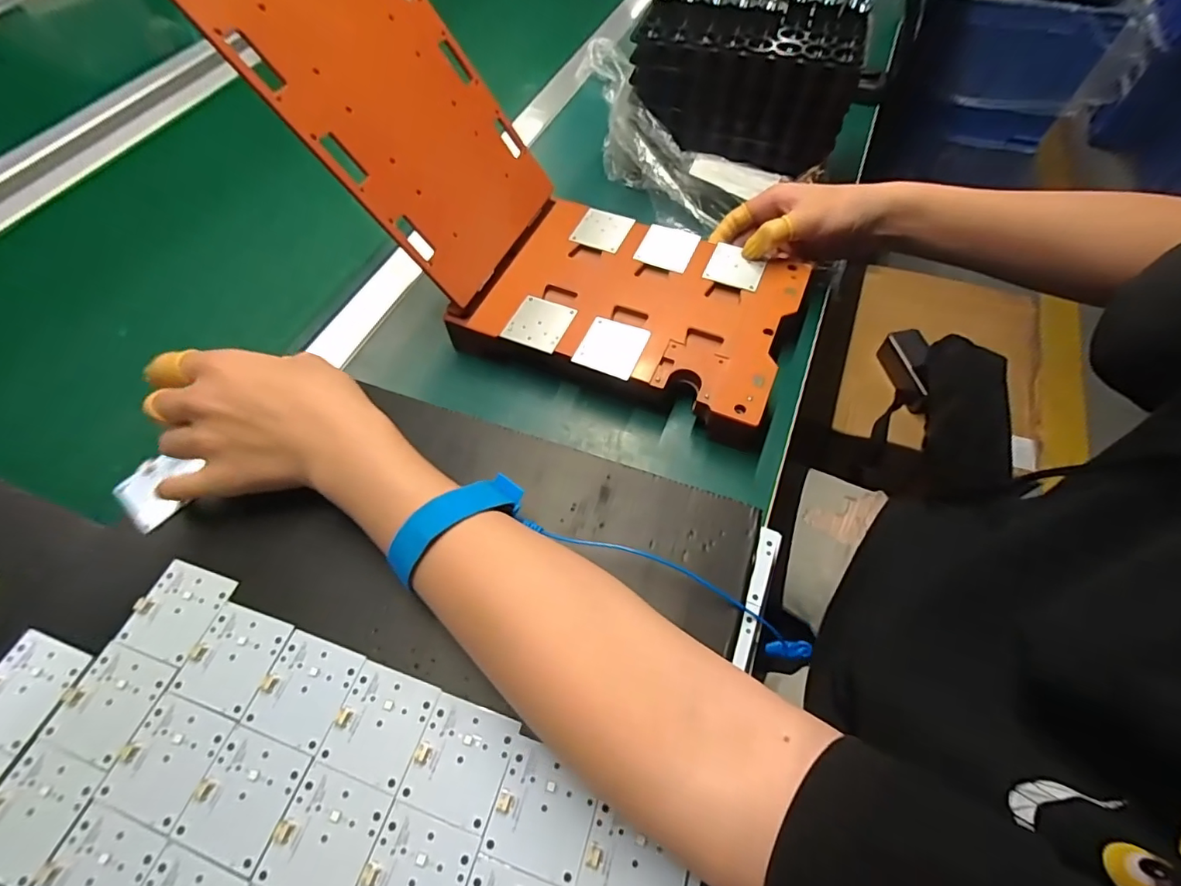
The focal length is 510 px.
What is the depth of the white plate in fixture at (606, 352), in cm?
37.6
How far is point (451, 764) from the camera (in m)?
0.237
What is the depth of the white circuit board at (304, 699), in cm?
25.6
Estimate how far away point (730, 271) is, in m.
0.413
